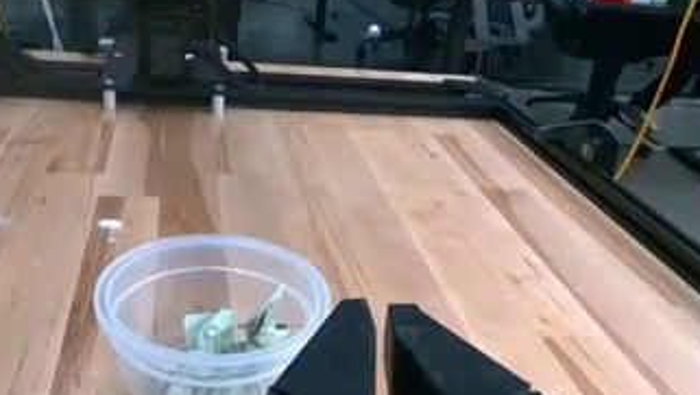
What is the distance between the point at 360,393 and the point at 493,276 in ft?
1.352

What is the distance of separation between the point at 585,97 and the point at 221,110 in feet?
8.871

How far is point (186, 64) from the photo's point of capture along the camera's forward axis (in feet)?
2.278

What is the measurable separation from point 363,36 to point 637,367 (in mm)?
3026

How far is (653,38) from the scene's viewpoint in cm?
280.0

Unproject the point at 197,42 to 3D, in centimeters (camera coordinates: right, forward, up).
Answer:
(-15.1, 69.2, 15.2)

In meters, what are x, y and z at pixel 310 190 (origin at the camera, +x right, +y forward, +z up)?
(-0.032, 0.560, 0.005)

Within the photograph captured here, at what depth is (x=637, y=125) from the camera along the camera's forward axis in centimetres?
329.5

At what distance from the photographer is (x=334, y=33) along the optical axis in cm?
333.4

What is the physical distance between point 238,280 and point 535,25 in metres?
2.826

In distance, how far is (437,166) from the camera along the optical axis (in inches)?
25.51

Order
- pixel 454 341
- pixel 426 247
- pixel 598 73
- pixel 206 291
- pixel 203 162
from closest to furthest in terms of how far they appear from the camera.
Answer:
pixel 454 341 < pixel 206 291 < pixel 426 247 < pixel 203 162 < pixel 598 73

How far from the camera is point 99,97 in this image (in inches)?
27.30

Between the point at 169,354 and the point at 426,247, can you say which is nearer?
the point at 169,354

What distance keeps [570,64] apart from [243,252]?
307.5cm

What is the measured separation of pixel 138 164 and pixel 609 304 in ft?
1.200

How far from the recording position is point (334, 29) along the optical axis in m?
3.336

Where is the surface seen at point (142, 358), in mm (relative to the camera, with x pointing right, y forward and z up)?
(-90, 301, -70)

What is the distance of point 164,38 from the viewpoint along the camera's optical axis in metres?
0.681

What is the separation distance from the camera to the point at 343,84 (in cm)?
81.2

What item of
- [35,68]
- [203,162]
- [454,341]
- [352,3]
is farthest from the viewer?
[352,3]

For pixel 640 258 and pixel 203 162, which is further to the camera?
pixel 203 162

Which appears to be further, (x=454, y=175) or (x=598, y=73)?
(x=598, y=73)
